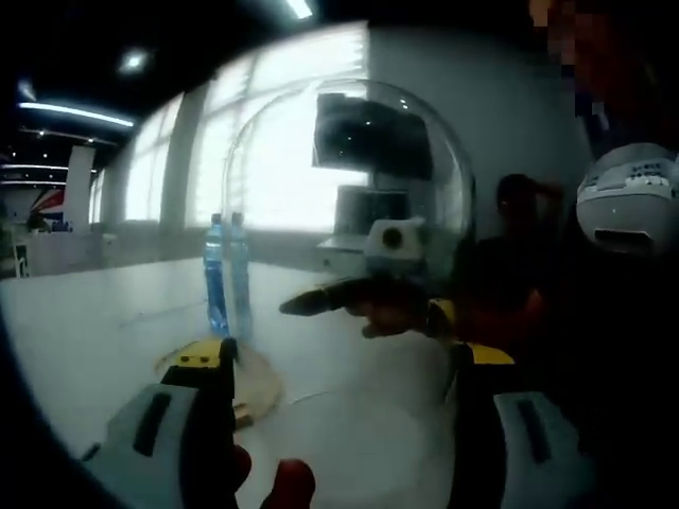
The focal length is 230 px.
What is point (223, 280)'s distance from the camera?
1.153ft

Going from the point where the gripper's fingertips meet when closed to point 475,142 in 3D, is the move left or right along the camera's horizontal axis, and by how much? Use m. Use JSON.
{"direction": "right", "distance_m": 0.786}

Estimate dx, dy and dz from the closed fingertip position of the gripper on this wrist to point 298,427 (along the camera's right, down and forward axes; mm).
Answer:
(-43, 126, 37)

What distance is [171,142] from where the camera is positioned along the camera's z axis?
80.71 inches

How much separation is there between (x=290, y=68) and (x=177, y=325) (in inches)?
84.73

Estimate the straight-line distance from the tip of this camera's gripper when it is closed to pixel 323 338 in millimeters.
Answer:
269

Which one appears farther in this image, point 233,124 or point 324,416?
point 233,124

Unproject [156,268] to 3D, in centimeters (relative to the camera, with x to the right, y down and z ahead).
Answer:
(-81.6, 9.8, 71.1)

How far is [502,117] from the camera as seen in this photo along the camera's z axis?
99.3cm

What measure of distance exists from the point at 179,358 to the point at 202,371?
1.9 centimetres

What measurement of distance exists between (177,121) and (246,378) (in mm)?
3353

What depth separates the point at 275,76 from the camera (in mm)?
1581

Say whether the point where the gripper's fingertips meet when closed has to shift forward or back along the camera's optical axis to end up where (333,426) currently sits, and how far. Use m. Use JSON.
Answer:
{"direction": "forward", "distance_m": 0.043}

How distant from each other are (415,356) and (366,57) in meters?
1.896

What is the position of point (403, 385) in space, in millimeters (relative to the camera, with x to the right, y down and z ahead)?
(73, 175, 237)

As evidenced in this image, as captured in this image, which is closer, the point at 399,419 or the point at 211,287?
the point at 399,419

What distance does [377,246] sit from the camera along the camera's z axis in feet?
0.848

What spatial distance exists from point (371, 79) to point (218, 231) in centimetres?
155.8

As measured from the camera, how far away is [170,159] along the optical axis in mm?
2041

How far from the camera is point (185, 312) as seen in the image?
0.387 meters

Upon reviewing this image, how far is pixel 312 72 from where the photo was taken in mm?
1459

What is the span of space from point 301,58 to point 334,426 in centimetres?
233.2

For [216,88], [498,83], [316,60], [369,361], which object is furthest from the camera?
[216,88]

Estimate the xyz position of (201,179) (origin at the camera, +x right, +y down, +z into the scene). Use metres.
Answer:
(-1.450, -0.667, 1.849)

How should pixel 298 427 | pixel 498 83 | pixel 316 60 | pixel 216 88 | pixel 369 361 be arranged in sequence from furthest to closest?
pixel 216 88, pixel 316 60, pixel 498 83, pixel 369 361, pixel 298 427

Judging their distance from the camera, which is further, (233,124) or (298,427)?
(233,124)

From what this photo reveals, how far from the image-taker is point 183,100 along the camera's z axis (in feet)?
6.651
